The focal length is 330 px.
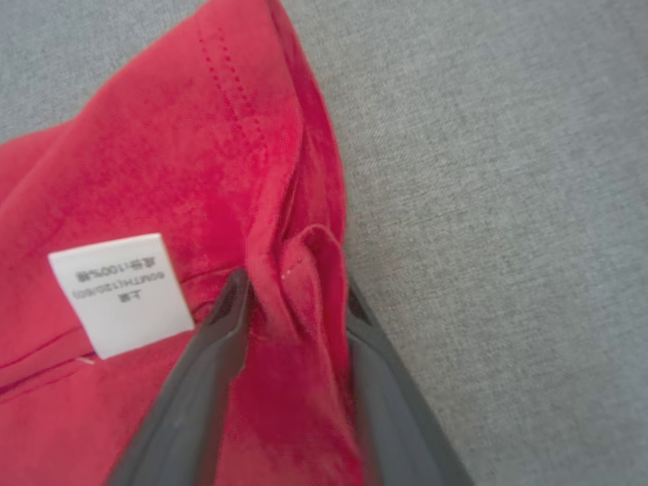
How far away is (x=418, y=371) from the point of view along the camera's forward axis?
0.305 feet

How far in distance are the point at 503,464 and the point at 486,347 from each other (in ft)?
0.106

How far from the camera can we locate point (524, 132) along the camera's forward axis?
0.104 meters

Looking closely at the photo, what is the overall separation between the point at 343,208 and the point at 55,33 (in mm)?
139

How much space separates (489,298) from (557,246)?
24 mm

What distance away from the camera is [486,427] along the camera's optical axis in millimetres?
90

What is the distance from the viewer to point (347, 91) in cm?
11.1

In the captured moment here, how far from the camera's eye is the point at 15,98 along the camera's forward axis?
0.404ft

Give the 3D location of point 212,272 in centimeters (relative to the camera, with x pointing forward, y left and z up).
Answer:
(10.5, 3.6, -0.9)

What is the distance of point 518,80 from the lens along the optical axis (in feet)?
0.351

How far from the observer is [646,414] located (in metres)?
0.089

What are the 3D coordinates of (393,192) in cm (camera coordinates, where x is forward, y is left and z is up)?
(10.3, -2.1, 1.5)

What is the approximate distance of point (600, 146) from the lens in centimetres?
10.1

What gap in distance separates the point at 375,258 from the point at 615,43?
0.101 meters

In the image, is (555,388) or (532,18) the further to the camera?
(532,18)

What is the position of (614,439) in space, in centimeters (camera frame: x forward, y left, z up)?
(8.8, -8.0, -5.4)

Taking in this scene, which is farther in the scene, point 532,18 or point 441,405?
point 532,18

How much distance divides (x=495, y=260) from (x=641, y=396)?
0.054m

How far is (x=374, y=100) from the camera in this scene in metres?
0.109
